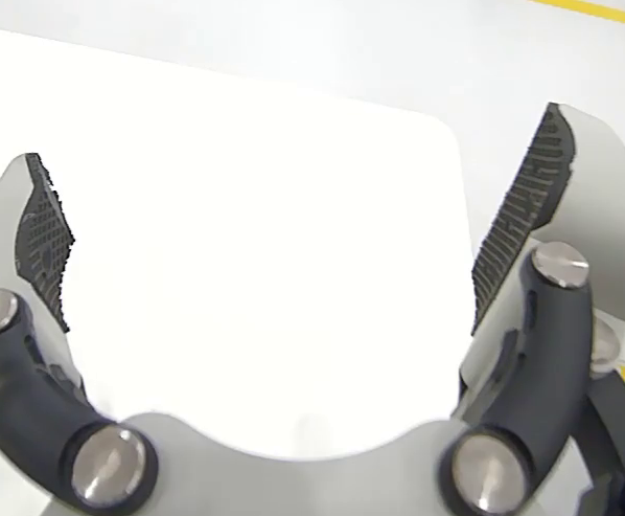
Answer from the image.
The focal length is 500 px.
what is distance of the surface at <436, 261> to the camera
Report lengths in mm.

The depth is 371 mm.

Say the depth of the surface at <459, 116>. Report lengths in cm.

About 139.4 cm from the camera.

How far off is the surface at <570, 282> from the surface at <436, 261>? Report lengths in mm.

Approximately 291 mm.

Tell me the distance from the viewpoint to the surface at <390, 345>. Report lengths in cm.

33.6 cm.

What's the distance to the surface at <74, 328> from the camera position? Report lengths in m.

0.311 m or so.

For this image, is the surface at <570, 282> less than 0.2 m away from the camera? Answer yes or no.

yes

